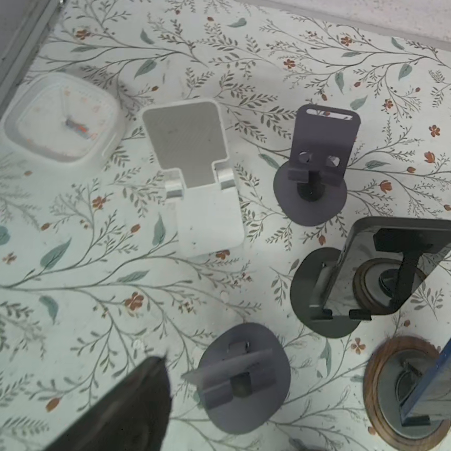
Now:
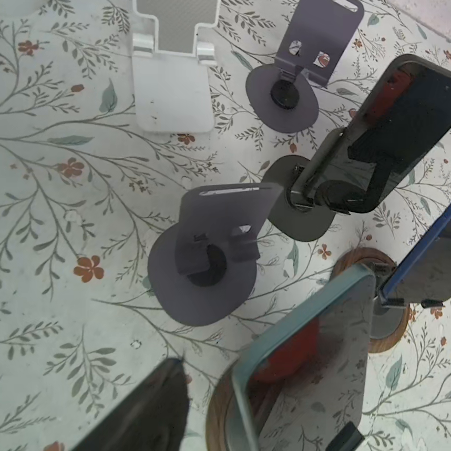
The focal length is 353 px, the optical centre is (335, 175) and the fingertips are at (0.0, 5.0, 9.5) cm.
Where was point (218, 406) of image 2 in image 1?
out of view
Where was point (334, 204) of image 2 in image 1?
[355, 311]
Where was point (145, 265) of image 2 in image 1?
[194, 380]
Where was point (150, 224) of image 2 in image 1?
[196, 342]
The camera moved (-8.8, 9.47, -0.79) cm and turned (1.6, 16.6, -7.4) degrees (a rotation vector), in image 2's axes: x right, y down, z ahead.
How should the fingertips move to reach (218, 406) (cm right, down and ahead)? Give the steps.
Same point in image 1: out of view, so can't triangulate
Depth by eye: about 25.2 cm
Right of the camera: about -8.3 cm
Down from the camera: about 15.5 cm
Offset = (right, down, depth) - fingertips = (-8.3, 15.5, 25.2) - (0.0, 5.0, 9.5) = (-8.3, 10.5, 15.7) cm
Between the fingers? no
